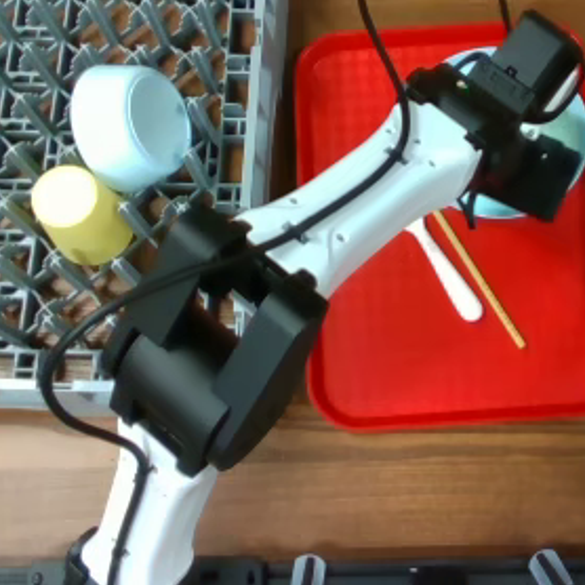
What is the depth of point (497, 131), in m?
0.611
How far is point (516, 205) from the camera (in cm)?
79.5
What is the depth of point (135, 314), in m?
0.505
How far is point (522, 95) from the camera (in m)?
0.677
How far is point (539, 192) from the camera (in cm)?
79.0
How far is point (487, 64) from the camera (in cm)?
68.3
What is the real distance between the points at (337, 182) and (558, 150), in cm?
29.8
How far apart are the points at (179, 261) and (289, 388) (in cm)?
9.0
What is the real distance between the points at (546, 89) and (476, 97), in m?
0.094
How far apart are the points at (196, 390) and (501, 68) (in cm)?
32.1
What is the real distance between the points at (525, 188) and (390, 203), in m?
0.270
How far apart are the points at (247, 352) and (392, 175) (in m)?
0.140
